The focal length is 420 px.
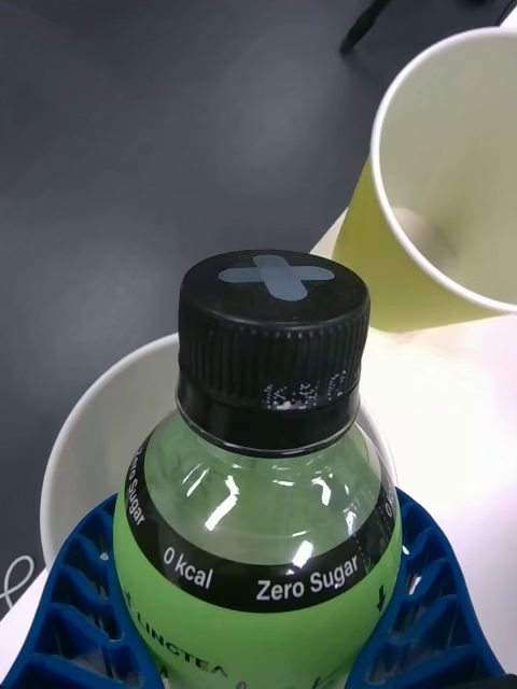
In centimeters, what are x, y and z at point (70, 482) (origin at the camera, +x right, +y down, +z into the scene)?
(-11.4, 8.3, 25.7)

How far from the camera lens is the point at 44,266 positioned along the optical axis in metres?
1.242

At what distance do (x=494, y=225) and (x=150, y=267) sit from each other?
1.019 m

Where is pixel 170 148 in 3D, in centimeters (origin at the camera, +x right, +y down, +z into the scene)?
(-27.3, -63.1, 133.6)

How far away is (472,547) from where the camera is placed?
47.3 cm

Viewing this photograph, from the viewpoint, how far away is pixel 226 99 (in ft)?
4.515

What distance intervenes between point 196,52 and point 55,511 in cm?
157.6

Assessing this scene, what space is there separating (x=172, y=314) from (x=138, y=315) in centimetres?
10.0

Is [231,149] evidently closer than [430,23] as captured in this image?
Yes

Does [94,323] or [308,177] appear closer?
[94,323]

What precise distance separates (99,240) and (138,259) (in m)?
0.131

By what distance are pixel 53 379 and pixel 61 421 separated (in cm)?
12.1

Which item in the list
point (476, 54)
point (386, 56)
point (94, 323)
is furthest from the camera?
point (386, 56)

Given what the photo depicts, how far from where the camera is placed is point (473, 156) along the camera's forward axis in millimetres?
401

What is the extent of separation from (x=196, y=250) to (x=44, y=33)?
87.3cm

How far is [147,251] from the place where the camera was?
1279 mm

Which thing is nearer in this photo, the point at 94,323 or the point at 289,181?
the point at 94,323

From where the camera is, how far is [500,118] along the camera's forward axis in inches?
14.02

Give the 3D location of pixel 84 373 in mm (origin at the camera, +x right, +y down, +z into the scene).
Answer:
(-490, 75, 1203)

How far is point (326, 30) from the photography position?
1433mm

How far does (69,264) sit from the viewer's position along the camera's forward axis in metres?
1.250

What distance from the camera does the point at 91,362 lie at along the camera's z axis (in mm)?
1210

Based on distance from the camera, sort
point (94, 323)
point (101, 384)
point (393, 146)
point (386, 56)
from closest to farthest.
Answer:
point (101, 384) < point (393, 146) < point (94, 323) < point (386, 56)
